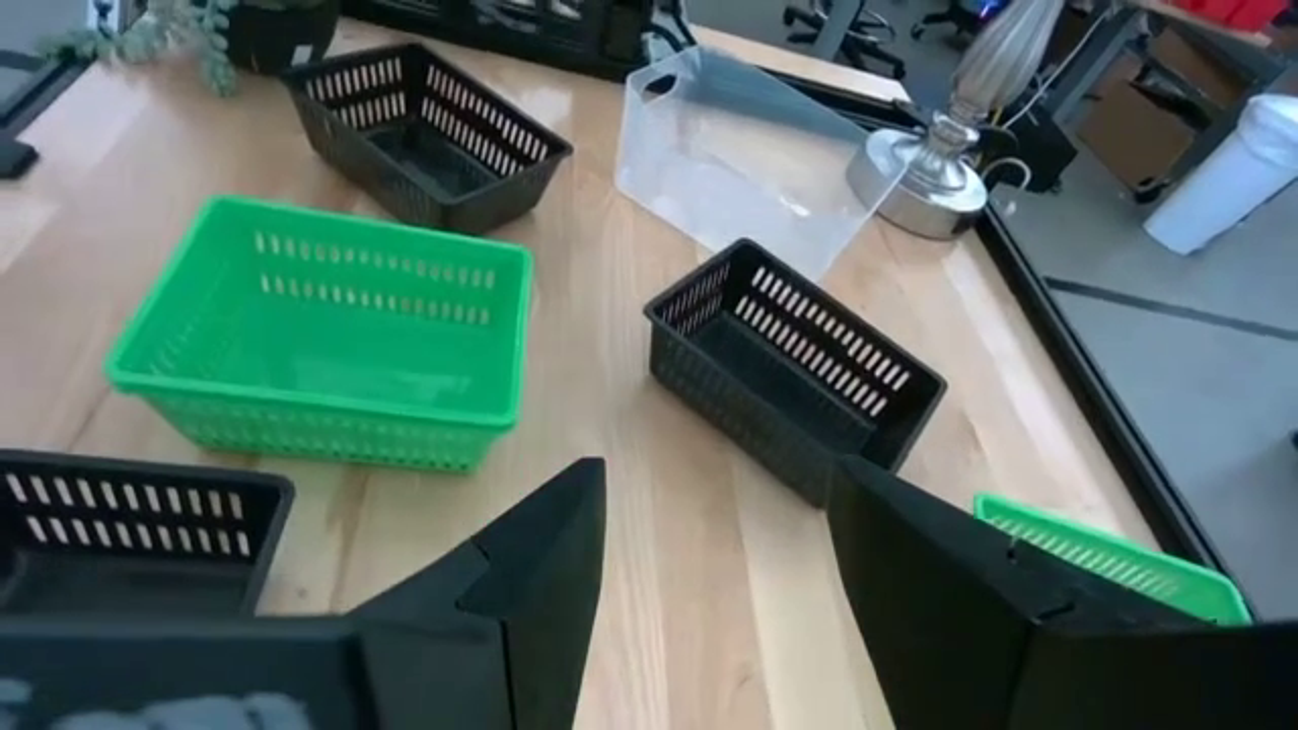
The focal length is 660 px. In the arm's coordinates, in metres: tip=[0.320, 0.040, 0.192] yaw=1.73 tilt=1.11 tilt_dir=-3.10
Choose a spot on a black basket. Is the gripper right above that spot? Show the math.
Black basket: at (791, 374)
Where the gripper would land: below the image
Gap right in the image ≈ 0.127 m
Gap up in the image ≈ 0.222 m
Image right, in the arm's axes = (cos(yaw), sin(yaw)) = (cos(1.73), sin(1.73)) = (-0.159, 0.987)
Image up, in the arm's axes = (-sin(yaw), cos(yaw)) = (-0.987, -0.159)
Move = gap right × image right + gap up × image up = 0.127 × (-0.159, 0.987) + 0.222 × (-0.987, -0.159) = (-0.239, 0.090) m
Goal = tip + move = (0.320, 0.040) + (-0.239, 0.090) = (0.081, 0.130) m
Length of the move = √((-0.239)² + 0.090²) = 0.255 m
Lined up (within 0.02 m)? 0.255 ≥ 0.02, so no
